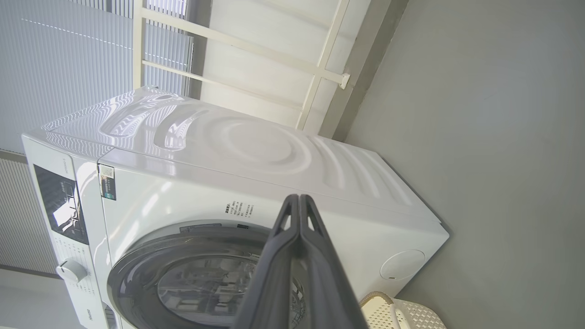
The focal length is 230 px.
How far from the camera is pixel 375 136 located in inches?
31.43

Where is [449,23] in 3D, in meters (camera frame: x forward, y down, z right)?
(0.574, -0.367, 0.412)

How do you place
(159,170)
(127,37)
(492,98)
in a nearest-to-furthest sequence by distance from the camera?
(159,170), (492,98), (127,37)

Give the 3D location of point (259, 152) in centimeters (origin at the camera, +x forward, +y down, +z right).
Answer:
(48.1, -2.1, -7.1)

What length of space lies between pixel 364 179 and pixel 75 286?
651 millimetres

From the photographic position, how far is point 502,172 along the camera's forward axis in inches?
15.11

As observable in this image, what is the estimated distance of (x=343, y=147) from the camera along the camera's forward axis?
65.9 centimetres

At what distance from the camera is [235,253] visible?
14.66 inches

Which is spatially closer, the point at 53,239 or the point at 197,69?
the point at 53,239

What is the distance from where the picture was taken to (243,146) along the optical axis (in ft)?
1.578

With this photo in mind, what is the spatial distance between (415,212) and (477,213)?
0.107m

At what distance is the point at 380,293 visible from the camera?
45.4 cm

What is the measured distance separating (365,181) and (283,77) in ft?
2.253

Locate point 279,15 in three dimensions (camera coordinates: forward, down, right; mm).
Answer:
(905, -599, -53)

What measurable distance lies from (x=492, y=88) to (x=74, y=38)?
1381mm

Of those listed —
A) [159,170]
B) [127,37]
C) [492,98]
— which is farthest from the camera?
[127,37]

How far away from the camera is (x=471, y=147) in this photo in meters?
0.449

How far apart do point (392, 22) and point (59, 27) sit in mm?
1287

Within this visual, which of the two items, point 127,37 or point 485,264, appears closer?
point 485,264

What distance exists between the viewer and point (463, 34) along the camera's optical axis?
0.520 m

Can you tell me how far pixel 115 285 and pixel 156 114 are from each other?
0.336 m

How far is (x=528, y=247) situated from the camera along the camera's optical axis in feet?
1.069

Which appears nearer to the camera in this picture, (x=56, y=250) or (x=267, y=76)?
(x=56, y=250)
